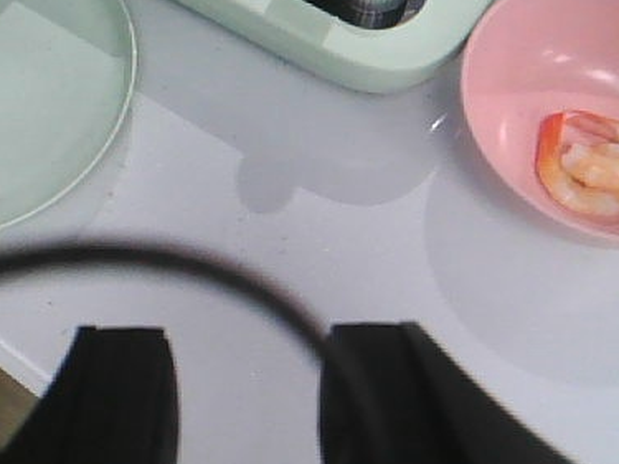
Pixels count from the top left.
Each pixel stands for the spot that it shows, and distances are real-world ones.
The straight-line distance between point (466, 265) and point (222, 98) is 147 millimetres.
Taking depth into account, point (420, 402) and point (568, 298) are 314 millimetres apart.
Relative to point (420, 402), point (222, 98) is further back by 316 millimetres.
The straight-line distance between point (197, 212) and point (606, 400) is 201 millimetres.
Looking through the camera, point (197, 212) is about 394 millimetres away.
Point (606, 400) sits 380 millimetres from the camera.
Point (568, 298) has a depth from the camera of 395 millimetres.
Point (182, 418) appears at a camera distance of 363 millimetres.
